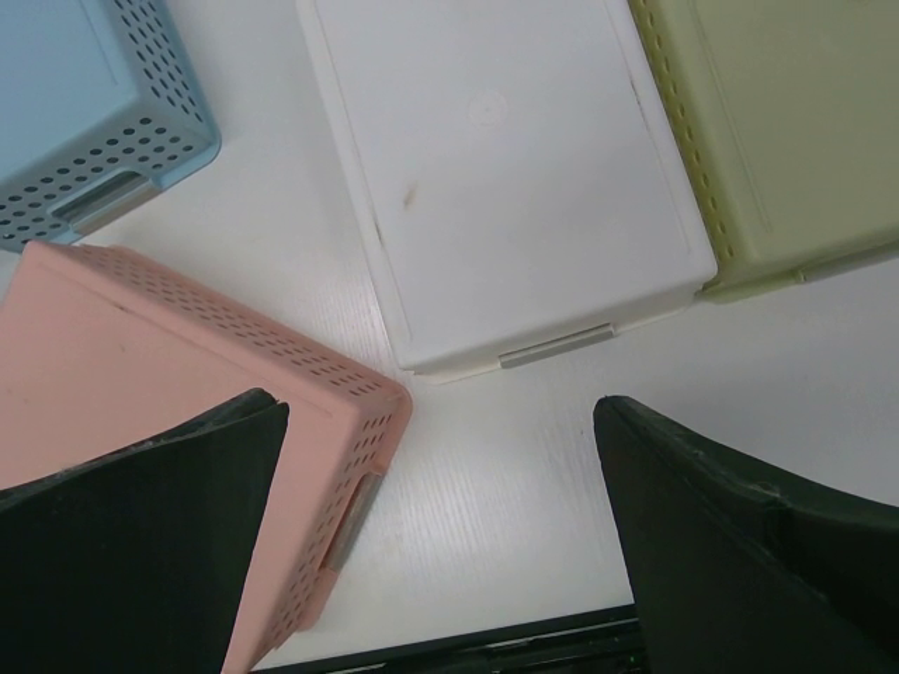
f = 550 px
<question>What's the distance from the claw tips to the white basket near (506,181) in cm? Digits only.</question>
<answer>20.7</answer>
